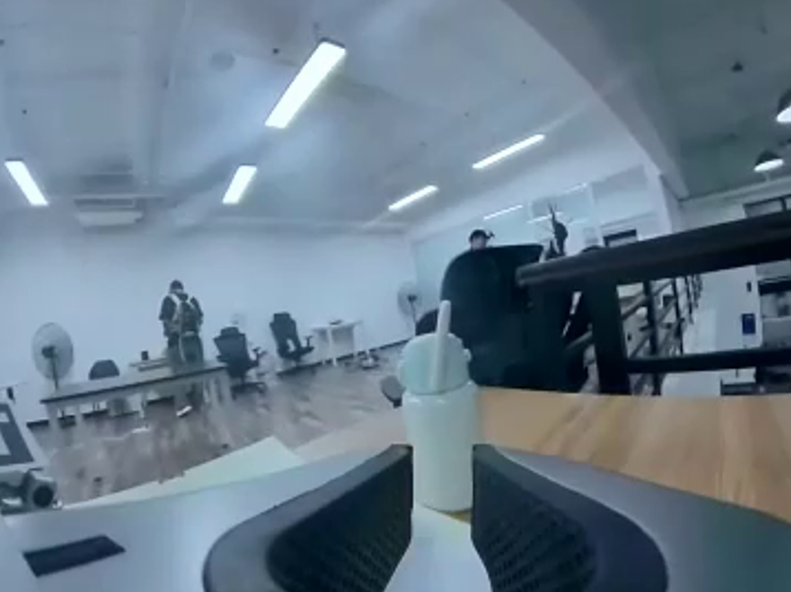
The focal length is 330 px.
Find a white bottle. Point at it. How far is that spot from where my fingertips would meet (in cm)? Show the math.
Where the fingertips would meet: pixel (423, 439), depth: about 10.7 cm
White bottle: pixel (440, 431), depth: about 30.5 cm
Ahead = object depth - fingertip depth = 30.5 - 10.7 = 19.8 cm
Right of the fingertips: about 0.4 cm
Down from the fingertips: about 9.1 cm
Straight-line distance = sqrt(ahead^2 + right^2 + down^2) = sqrt(19.8^2 + 0.4^2 + 9.1^2) = 21.8 cm
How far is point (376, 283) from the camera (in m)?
6.102
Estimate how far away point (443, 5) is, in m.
2.504
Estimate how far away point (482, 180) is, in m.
5.455
